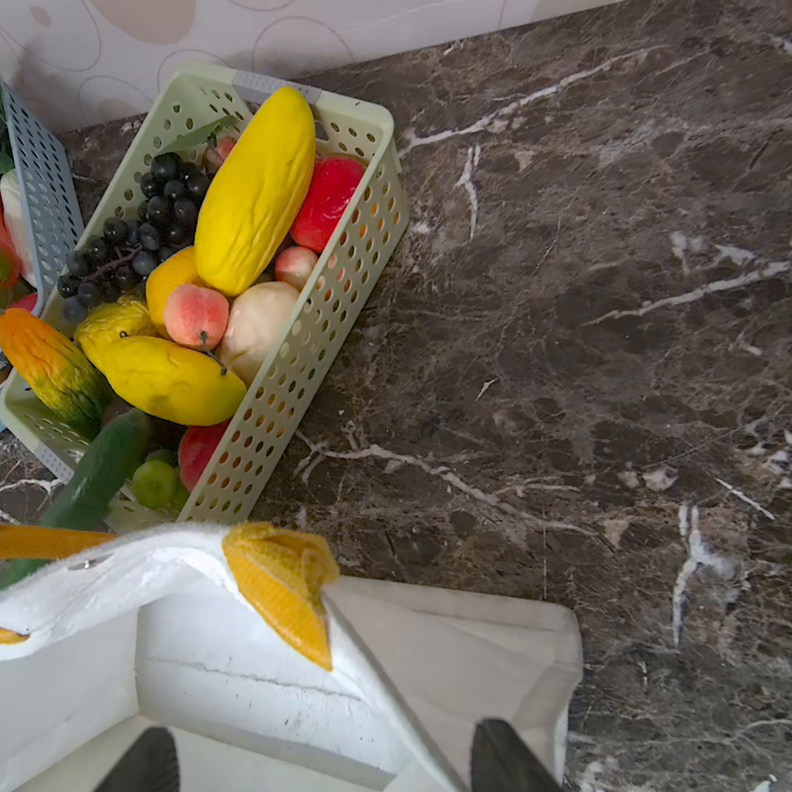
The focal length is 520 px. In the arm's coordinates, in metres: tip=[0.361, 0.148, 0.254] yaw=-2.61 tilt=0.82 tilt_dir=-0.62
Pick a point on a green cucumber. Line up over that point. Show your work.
Green cucumber: at (101, 478)
Going straight down, the gripper lands at: (484, 648)
Offset right in the image ~ -0.216 m
Offset up in the image ~ 0.098 m
Image right, in the arm's axes = (cos(yaw), sin(yaw)) = (cos(-2.61), sin(-2.61)) = (-0.862, -0.507)
Image up, in the arm's axes = (-sin(yaw), cos(yaw)) = (0.507, -0.862)
Move = offset right * image right + offset up * image up = -0.216 * (-0.862, -0.507) + 0.098 * (0.507, -0.862) = (0.236, 0.025) m
Target = tip + move = (0.361, 0.148) + (0.236, 0.025) = (0.597, 0.173) m
Distance to move = sqrt(0.236**2 + 0.025**2) = 0.237 m
Lined up before moving (within 0.02 m)? 0.237 >= 0.02, so no
